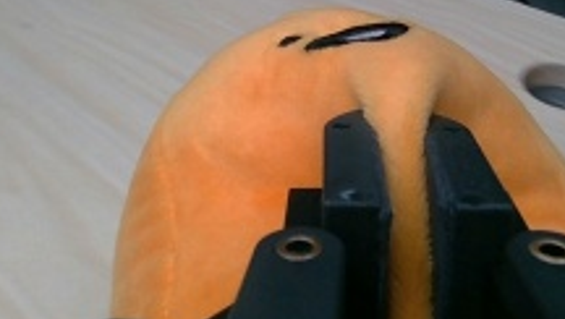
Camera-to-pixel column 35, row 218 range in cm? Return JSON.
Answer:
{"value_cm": 28.0}
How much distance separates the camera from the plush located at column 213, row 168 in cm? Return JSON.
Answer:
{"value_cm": 12.6}
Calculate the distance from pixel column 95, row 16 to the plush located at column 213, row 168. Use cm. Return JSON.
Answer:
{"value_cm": 33.6}
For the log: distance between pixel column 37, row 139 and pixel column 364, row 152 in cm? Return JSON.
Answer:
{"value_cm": 27.6}
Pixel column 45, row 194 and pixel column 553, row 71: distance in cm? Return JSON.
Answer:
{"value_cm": 30.2}
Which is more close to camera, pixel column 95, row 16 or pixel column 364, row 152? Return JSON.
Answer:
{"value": "pixel column 364, row 152"}
